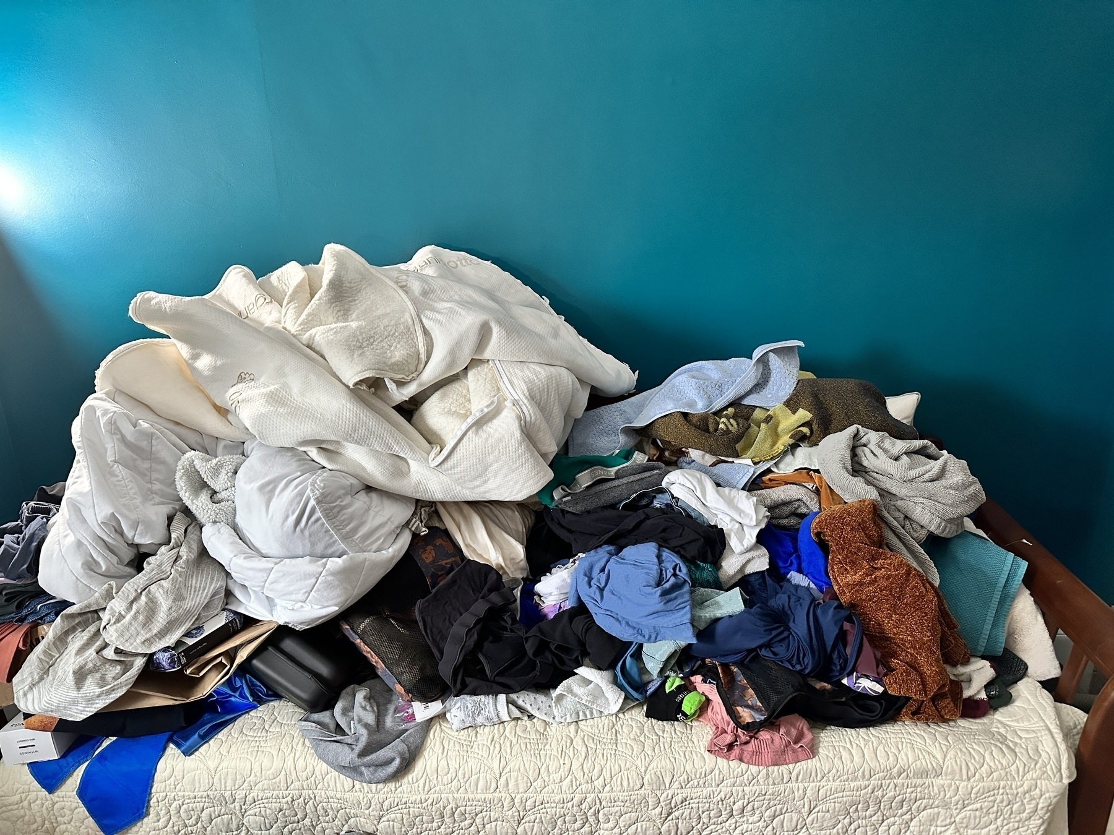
[request] Which one's nearer, the light blue towel at x=690, y=395 or the navy blue garment at x=785, y=631?
[reply] navy blue garment
[request] Quick one: depth of the pink knit garment at x=755, y=744 in meters?
[reply] 1.28
[request] Depth estimate for the kraft paper bag at x=194, y=672, please. (Unit: meters)
[reply] 1.40
[request] For this image, is the teal folded towel at x=977, y=587 less than 0.93 metres away from the camera? (Y/N)
[reply] N.
[request] Looking at this photo, is the black garment at x=504, y=640 or pixel x=744, y=172 farther from where the picture was taken?
[reply] pixel x=744, y=172
[request] What's nearer the camera in this picture, pixel x=952, y=367 or pixel x=234, y=530?
[reply] pixel x=234, y=530
[request] Can you estimate how far the black garment at x=504, y=640 is from the pink knit garment at x=755, y=744 in meters?
[reply] 0.43
[request] Pixel x=101, y=527 — depth in meters?
[reply] 1.40
